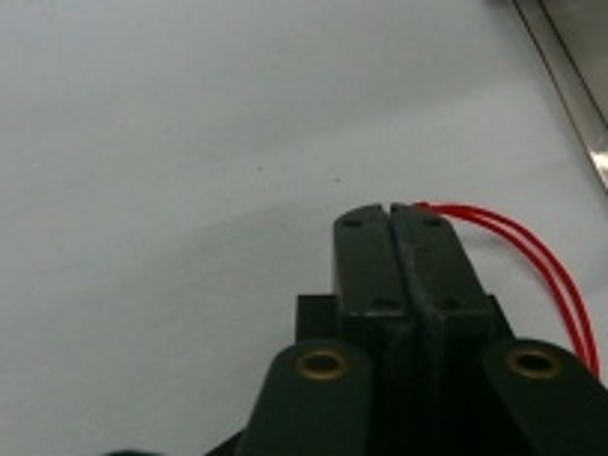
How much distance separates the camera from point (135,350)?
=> The depth is 12.3 cm.
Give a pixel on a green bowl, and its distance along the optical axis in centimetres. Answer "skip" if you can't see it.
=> skip
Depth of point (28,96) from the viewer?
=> Point (28,96) sits about 14.6 cm away.
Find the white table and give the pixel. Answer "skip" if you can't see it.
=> (1,81)
